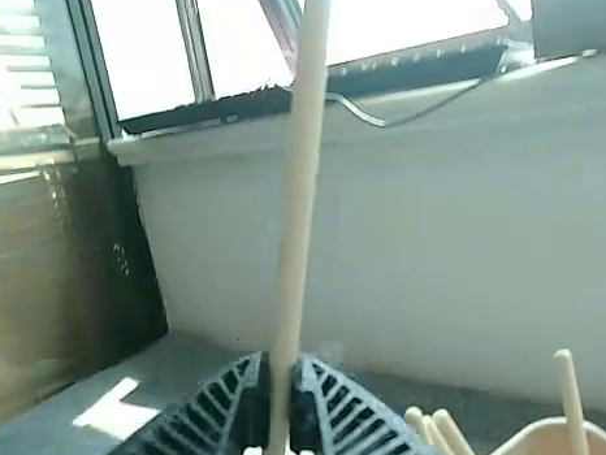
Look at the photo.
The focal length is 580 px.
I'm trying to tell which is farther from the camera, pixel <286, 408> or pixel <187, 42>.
pixel <187, 42>
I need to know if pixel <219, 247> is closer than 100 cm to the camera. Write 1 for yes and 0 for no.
1
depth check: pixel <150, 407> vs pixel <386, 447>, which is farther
pixel <150, 407>
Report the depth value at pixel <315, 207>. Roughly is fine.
63 cm
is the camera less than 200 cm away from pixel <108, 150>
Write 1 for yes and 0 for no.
1
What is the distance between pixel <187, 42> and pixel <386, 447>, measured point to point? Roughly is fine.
89 cm
